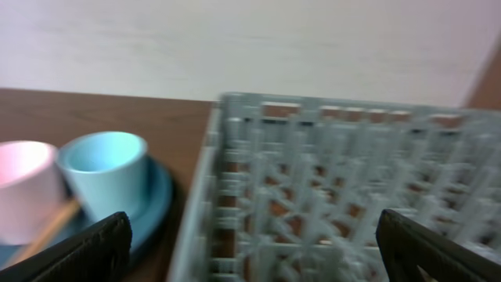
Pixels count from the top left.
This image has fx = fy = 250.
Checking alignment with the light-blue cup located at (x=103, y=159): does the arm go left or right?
left
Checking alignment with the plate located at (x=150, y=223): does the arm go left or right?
left
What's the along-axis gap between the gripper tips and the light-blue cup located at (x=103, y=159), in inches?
7.1
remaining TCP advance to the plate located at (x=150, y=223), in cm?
13.8
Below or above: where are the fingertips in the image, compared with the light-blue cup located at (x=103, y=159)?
below
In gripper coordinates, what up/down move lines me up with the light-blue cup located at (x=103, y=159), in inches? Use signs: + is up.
-2.7
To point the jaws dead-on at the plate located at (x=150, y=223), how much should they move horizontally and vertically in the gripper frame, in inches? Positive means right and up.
(-4.2, -4.9)
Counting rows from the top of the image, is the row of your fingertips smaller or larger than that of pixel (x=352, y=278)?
smaller
